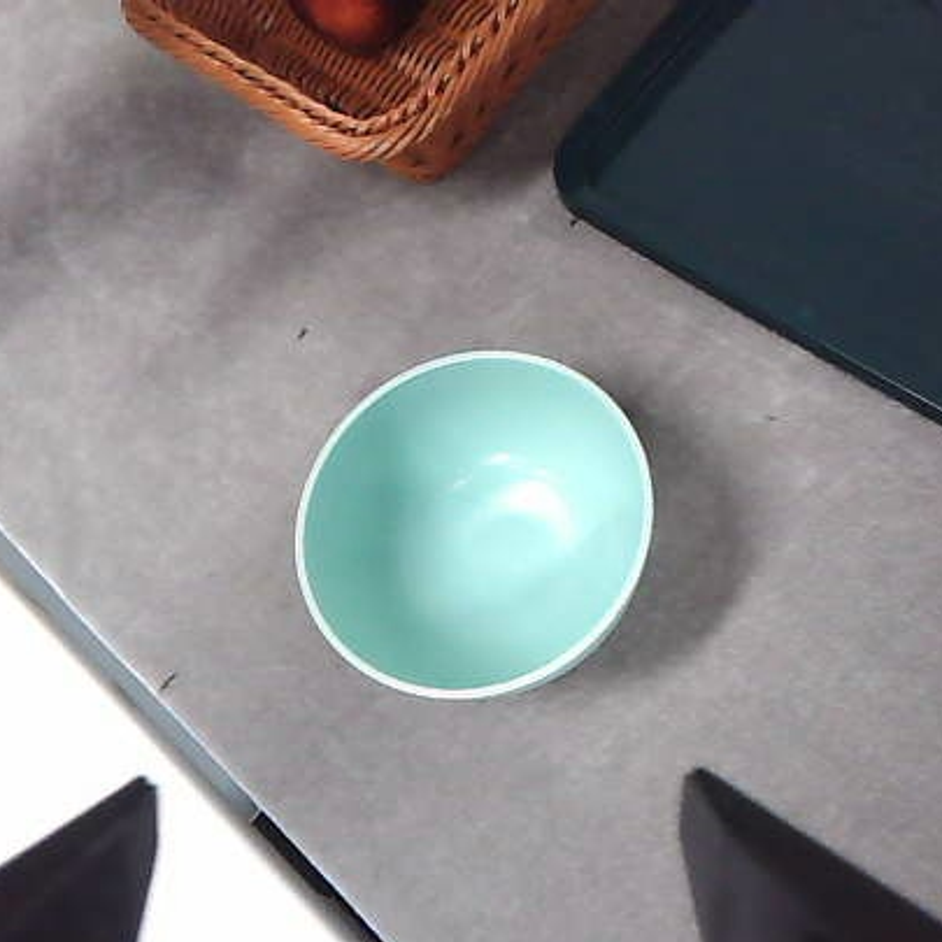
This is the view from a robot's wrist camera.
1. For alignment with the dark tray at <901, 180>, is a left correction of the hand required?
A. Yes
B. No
B.
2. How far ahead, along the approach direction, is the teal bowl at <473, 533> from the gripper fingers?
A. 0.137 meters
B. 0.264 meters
B.
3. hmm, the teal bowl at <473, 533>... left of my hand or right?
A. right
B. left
A.
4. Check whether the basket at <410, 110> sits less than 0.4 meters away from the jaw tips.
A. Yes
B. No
A.
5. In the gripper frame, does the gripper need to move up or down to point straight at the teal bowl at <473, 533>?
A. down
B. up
A.
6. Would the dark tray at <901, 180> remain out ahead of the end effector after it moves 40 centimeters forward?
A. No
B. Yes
A.
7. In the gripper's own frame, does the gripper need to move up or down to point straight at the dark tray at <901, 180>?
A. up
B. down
A.
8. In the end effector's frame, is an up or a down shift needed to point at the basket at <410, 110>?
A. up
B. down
A.
